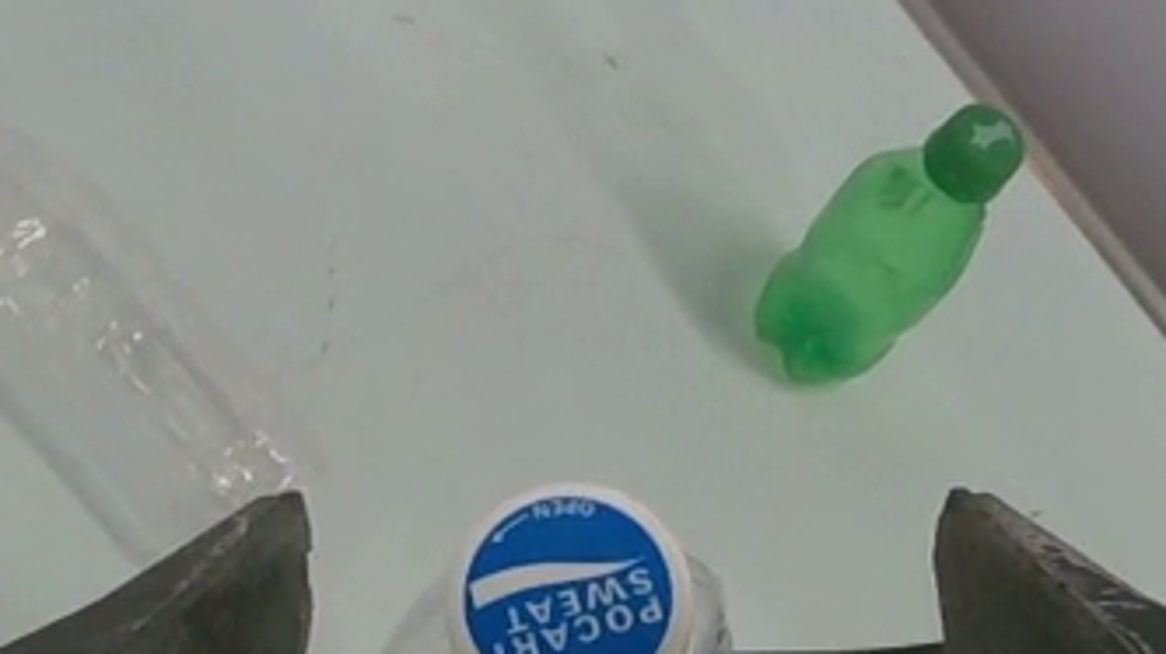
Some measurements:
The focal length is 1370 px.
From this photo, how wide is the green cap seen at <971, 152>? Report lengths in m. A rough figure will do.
roughly 0.03 m

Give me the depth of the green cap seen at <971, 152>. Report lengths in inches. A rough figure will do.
roughly 19 in

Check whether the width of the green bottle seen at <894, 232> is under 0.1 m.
yes

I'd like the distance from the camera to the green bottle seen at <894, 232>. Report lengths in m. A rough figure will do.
roughly 0.52 m

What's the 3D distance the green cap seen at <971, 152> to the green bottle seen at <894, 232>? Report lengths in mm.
roughly 50 mm

